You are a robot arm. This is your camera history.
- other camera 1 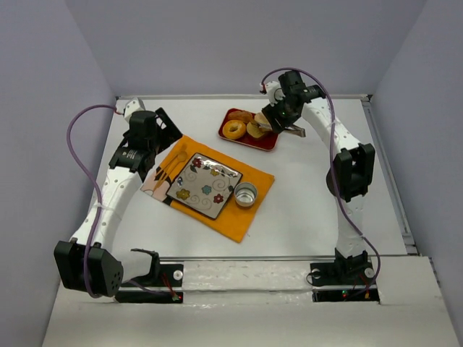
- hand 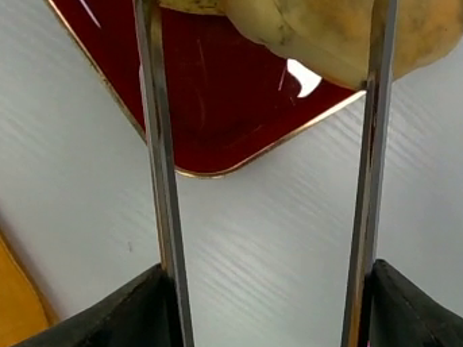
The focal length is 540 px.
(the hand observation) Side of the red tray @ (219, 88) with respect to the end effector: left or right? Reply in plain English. Going by the photo, left.
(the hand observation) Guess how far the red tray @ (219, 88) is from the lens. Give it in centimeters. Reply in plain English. Looks like 24.8cm.
